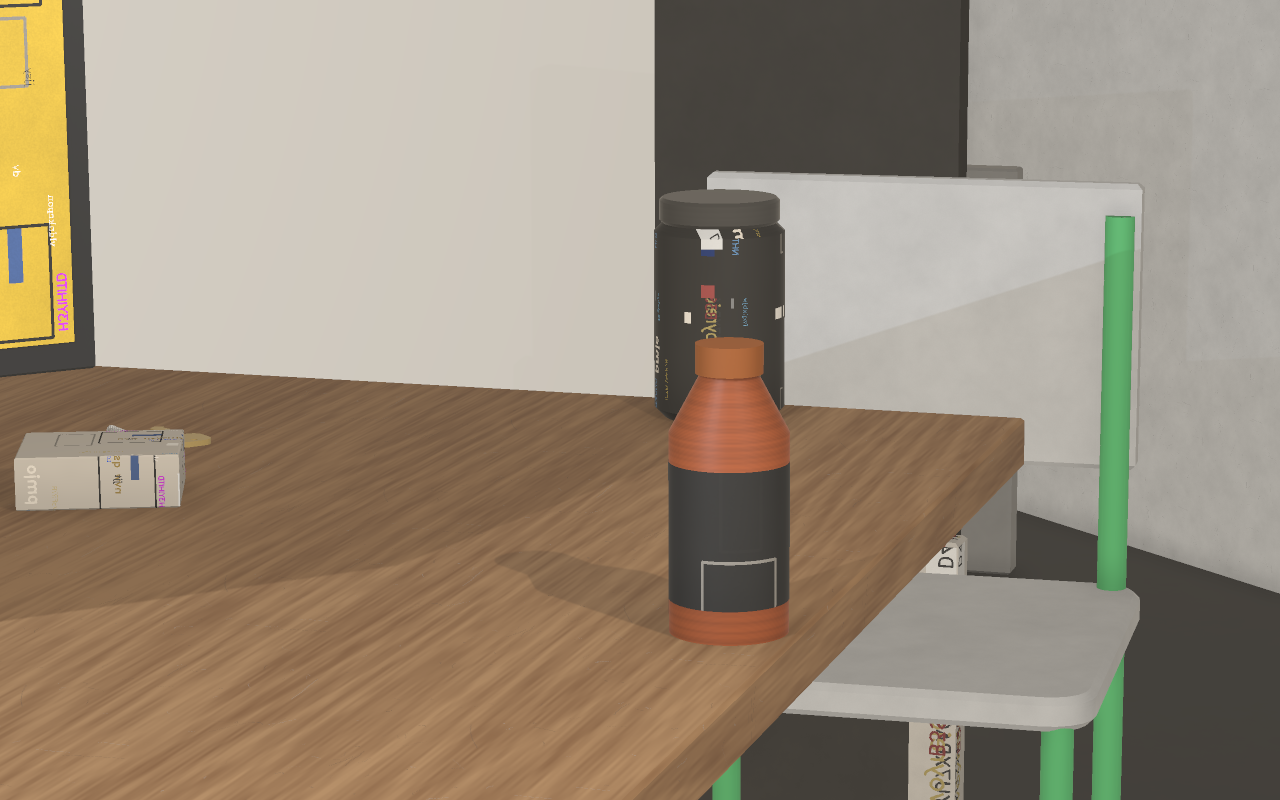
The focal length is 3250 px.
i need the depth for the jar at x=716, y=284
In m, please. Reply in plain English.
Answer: I'd estimate 1.87 meters.
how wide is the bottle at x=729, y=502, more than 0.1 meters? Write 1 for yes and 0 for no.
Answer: 0
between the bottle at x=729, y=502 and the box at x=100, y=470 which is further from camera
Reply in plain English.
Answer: Probably the box.
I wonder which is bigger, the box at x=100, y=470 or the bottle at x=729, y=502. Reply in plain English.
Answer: The bottle is larger.
